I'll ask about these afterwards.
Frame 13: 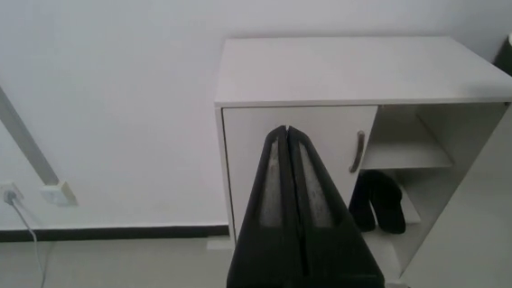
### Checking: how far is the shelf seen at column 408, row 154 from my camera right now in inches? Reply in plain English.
Around 22.5 inches.

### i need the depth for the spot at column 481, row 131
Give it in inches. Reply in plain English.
It's 18.9 inches away.

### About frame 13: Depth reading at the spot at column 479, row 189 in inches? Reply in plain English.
Depth: 19.7 inches.

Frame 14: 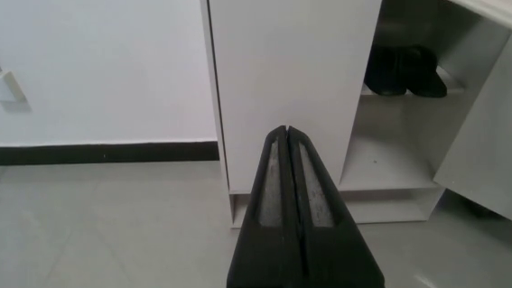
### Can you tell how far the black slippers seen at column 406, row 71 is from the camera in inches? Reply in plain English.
21.1 inches.

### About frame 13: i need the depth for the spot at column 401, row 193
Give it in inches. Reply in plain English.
It's 27.5 inches away.

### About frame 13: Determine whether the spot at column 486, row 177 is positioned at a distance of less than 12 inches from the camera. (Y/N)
N

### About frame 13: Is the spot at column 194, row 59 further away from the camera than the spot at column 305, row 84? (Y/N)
Y

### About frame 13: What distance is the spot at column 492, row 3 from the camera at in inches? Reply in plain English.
It's roughly 22.0 inches from the lens.

